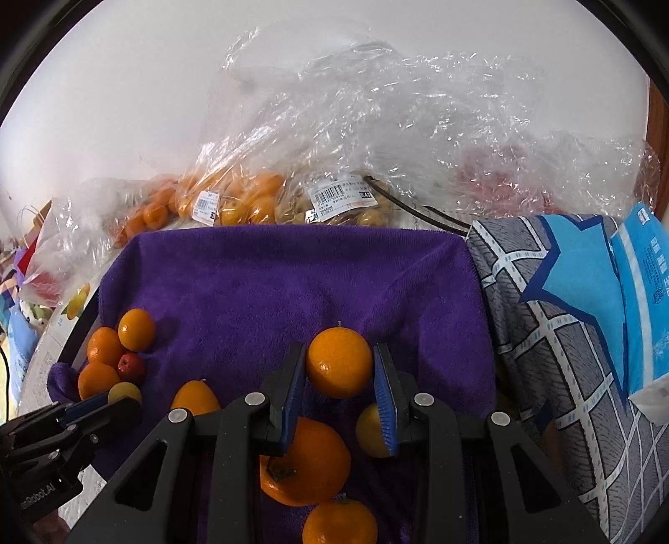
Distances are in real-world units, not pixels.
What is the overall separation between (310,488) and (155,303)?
0.21 meters

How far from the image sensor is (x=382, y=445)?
0.09 meters

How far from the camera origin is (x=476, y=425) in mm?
68

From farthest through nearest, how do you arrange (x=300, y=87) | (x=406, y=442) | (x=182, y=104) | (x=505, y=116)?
(x=182, y=104) → (x=300, y=87) → (x=505, y=116) → (x=406, y=442)

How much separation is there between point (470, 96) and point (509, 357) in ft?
0.83

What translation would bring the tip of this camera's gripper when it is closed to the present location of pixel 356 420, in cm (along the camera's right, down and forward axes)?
(0.7, 3.2, -1.2)

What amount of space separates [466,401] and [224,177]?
0.32 metres

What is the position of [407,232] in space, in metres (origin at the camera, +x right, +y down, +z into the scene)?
(0.044, -0.034, 0.162)

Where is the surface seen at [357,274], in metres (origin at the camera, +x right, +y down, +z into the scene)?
(0.012, -0.007, 0.176)

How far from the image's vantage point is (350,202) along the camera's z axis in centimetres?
20.7

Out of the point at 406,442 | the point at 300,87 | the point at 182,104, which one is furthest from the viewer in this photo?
the point at 182,104

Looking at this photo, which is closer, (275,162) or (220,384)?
(220,384)

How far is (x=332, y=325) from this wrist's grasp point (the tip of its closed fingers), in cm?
3.2

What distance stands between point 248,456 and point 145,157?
506mm

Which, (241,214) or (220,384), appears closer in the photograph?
(220,384)

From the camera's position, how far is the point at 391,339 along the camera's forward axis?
0.469 ft

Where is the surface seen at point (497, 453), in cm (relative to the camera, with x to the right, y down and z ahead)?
(4.4, 4.7, 5.0)

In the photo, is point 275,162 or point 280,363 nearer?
point 280,363

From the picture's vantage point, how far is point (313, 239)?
0.595ft

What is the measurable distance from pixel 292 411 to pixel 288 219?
17.9 centimetres

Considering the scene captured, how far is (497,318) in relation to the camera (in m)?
0.13

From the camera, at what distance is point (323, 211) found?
20.7 centimetres

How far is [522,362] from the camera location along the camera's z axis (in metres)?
0.10

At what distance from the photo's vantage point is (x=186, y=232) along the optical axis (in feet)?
0.68

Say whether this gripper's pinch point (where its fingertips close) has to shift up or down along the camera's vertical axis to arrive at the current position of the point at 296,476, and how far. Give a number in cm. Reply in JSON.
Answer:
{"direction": "down", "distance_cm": 3.4}

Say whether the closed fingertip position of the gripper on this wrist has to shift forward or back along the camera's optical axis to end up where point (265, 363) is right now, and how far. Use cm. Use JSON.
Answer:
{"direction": "forward", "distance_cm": 1.9}

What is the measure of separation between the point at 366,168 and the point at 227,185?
15.7cm
